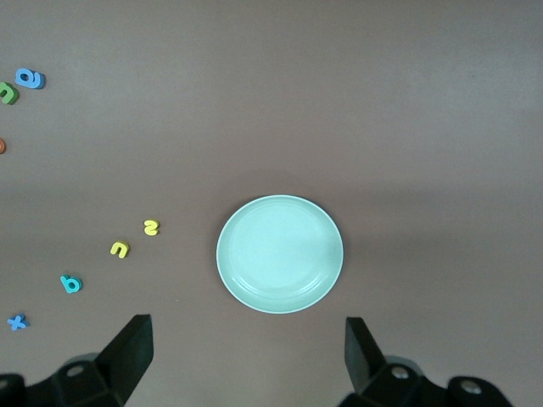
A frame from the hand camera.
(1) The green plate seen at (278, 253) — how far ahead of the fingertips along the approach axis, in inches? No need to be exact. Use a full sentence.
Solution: In the gripper's forward direction, the gap from the tips to the green plate seen at (278, 253) measures 14 in.
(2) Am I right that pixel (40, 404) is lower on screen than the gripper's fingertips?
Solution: Yes.
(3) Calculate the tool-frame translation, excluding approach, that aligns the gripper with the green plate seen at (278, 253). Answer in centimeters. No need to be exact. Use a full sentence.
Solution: The sideways and vertical offset from the gripper's axis to the green plate seen at (278, 253) is 2 cm right and 6 cm down.
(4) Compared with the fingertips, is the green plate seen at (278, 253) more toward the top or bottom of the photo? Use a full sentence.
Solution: The green plate seen at (278, 253) is closer to the top edge than the fingertips.
